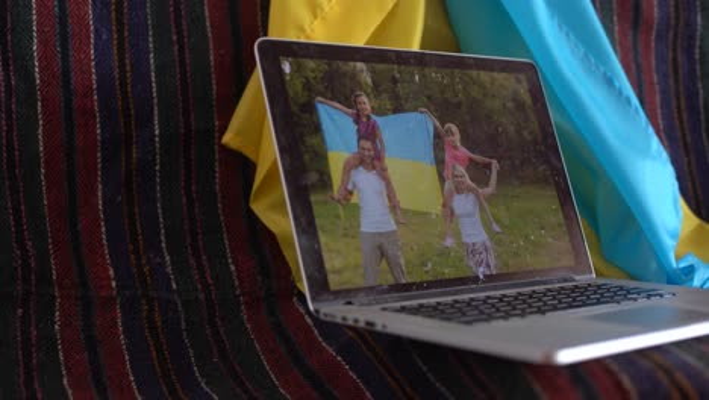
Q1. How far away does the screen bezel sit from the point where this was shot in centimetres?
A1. 114

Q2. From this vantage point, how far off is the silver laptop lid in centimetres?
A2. 121

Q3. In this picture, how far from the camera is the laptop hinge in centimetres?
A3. 118

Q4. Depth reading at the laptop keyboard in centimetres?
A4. 113

